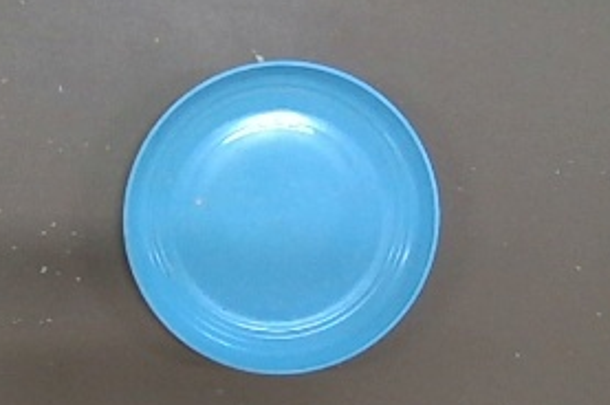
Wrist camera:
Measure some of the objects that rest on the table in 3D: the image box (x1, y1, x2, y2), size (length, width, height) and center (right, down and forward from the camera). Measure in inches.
blue plate: [123, 62, 440, 374], [7.6, 7.6, 0.8], [-0.6, 0.4, 21.8] in

